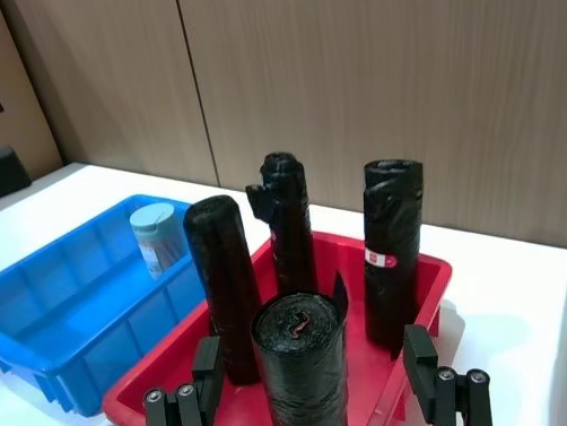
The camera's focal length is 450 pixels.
Where along the depth axis is the point at (x=149, y=211), counting from the camera? Answer in a sentence.
Answer:
The point at (x=149, y=211) lies at roughly 49.5 centimeters from the camera.
Depth estimate for the point at (x=104, y=199), please. Answer in a sentence.
Answer:
Along the camera's viewing axis, the point at (x=104, y=199) is 74.9 centimeters out.
how far away is the point at (x=73, y=40) from the camera in this shot
Answer in a sentence.
Answer:
The point at (x=73, y=40) lies at roughly 72.9 centimeters from the camera.
I want to know how far the point at (x=139, y=87) is from the camera. Answer in a sentence.
Answer:
In this image, the depth of the point at (x=139, y=87) is roughly 70.8 centimeters.
How far away does the point at (x=276, y=26) sit from the point where this was shot? Answer in a sentence.
Answer:
The point at (x=276, y=26) lies at roughly 53.5 centimeters from the camera.
